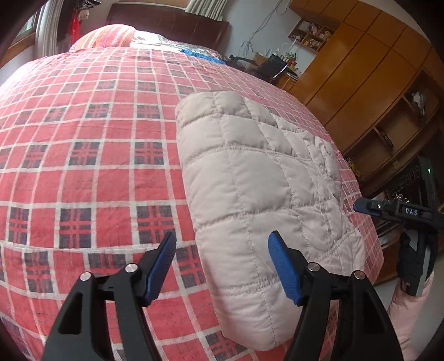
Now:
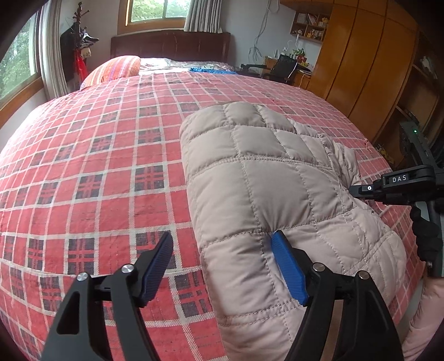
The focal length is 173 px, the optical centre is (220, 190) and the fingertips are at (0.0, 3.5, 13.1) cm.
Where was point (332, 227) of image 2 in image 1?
[310, 215]
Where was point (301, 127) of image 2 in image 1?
[282, 122]
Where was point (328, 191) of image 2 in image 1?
[307, 181]
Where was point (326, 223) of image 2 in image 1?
[306, 210]
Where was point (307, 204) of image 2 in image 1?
[287, 190]
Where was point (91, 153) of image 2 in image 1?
[86, 118]
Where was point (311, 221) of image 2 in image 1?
[293, 205]
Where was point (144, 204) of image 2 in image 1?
[144, 178]
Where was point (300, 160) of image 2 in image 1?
[281, 152]
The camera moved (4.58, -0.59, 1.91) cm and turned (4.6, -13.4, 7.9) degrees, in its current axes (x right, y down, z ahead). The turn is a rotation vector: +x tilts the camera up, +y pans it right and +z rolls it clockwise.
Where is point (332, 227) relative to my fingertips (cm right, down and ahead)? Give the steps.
Same point in image 1: (310, 215)
Lens distortion: too large to triangulate
Depth ≈ 14.7 cm
Right of the camera ≈ 11.5 cm
Down from the camera ≈ 3.8 cm
From the fingertips = (right, down, depth) - fingertips = (11.5, 3.8, 14.7) - (0.0, 3.5, 13.1) = (11.5, 0.3, 1.6) cm
Between the fingers? no
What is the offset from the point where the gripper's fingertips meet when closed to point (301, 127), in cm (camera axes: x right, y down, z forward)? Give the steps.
Same point in image 1: (282, 122)
Lens distortion: too large to triangulate
Depth ≈ 23.9 cm
Right of the camera ≈ 12.8 cm
Down from the camera ≈ -10.1 cm
From the fingertips = (right, down, depth) - fingertips = (12.8, -10.1, 23.9) - (0.0, 3.5, 13.1) = (12.8, -13.6, 10.8) cm
Between the fingers? no
